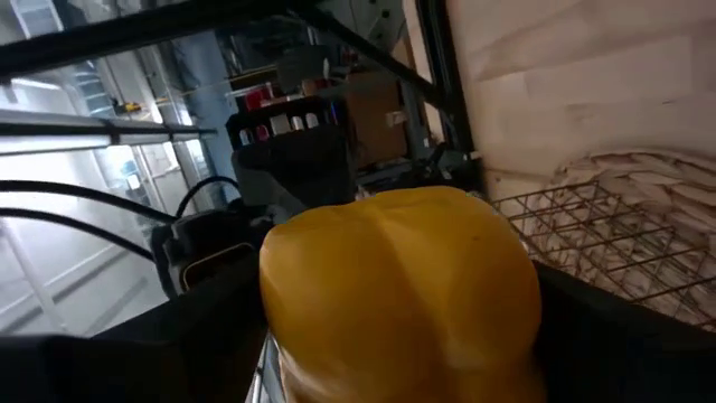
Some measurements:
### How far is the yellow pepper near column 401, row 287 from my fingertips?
3.5cm.

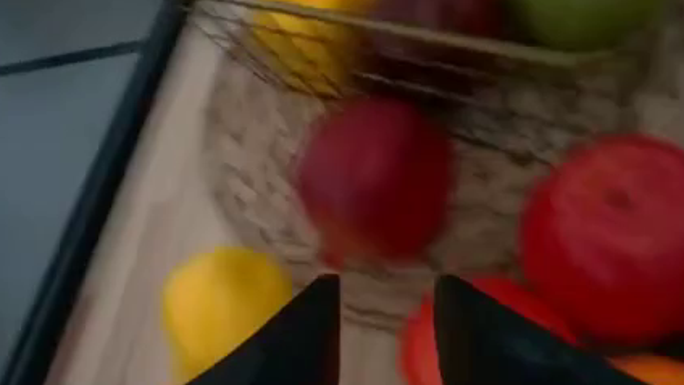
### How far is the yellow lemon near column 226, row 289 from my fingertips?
15.7cm.

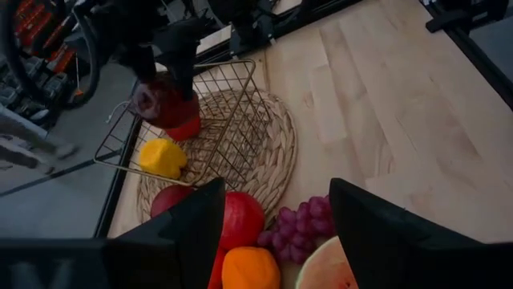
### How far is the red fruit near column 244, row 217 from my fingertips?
24.4cm.

